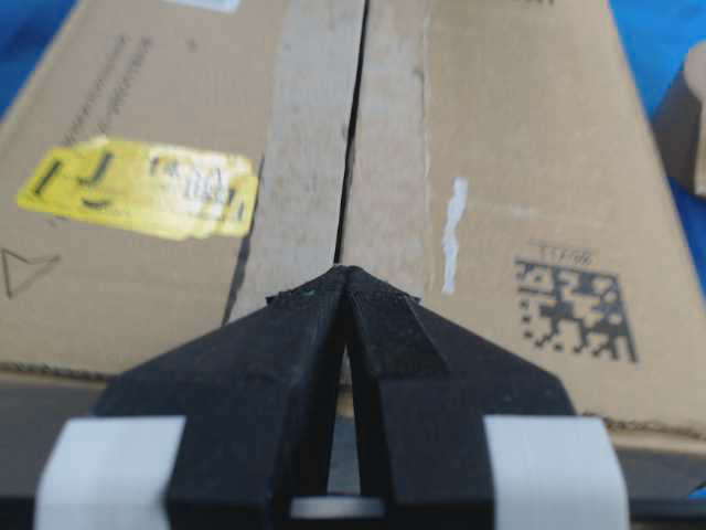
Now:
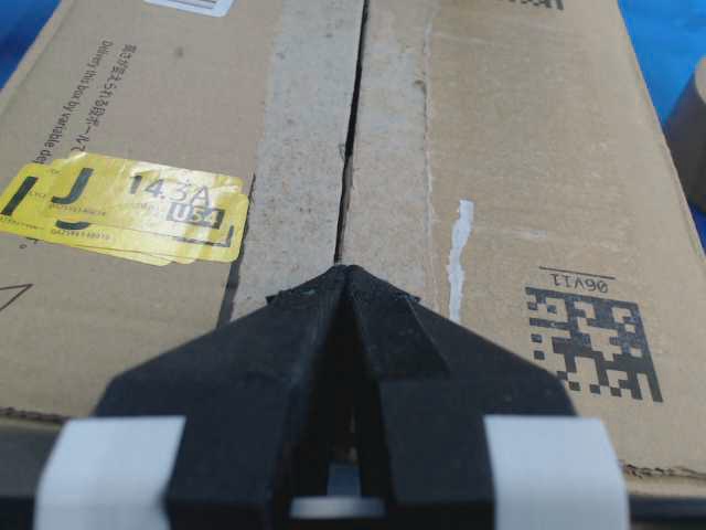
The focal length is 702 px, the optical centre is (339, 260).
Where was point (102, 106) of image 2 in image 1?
[121, 95]
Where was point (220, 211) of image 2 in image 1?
[231, 190]
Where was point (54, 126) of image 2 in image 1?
[78, 114]
